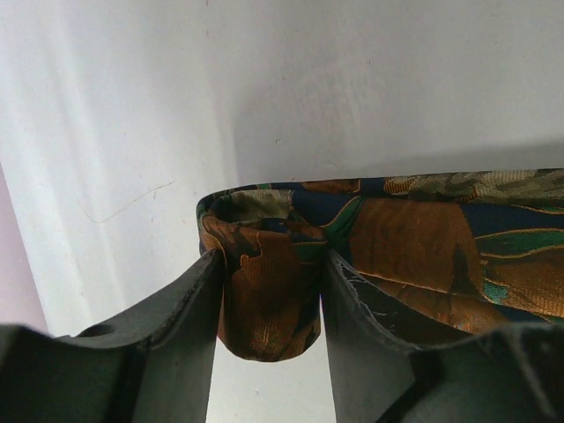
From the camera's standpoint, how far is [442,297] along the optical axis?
5.17 inches

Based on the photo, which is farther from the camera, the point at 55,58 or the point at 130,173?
the point at 55,58

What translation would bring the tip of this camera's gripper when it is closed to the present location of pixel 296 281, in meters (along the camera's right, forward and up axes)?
(0.009, -0.022, -0.005)

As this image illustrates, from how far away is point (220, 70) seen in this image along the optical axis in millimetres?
196

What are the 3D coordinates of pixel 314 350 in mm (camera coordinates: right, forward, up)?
(16, 194, -71)

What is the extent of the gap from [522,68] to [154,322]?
123 mm

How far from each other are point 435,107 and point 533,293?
0.219 feet

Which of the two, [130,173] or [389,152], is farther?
[130,173]

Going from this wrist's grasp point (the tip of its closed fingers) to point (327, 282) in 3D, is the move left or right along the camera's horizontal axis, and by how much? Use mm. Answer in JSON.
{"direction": "right", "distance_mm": 18}

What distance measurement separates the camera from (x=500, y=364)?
3.3 centimetres

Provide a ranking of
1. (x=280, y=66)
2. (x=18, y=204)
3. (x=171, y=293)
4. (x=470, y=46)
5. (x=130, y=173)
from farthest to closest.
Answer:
(x=18, y=204), (x=130, y=173), (x=280, y=66), (x=470, y=46), (x=171, y=293)

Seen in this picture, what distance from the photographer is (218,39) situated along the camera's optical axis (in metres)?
0.19

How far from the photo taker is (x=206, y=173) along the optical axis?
0.723 feet

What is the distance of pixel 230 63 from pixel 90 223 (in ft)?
0.77

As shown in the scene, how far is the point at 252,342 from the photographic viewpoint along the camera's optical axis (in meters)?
0.13

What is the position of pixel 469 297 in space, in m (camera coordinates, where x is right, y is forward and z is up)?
(0.062, 0.125, -0.028)

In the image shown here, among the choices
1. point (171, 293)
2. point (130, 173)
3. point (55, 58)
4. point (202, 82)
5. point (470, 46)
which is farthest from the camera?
point (55, 58)

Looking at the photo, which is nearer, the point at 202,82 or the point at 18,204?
the point at 202,82

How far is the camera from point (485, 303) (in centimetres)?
12.2

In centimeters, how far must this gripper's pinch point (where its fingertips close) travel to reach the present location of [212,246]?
2.4

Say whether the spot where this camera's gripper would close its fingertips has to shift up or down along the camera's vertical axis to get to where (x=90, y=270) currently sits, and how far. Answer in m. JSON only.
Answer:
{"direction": "down", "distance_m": 0.041}

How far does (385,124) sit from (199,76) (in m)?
0.11

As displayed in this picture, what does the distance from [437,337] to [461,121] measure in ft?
0.28

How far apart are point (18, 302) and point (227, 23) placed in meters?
0.53

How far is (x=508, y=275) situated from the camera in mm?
115

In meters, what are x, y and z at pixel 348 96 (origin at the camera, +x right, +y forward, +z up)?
(0.027, 0.151, 0.046)

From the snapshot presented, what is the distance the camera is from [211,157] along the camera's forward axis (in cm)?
21.5
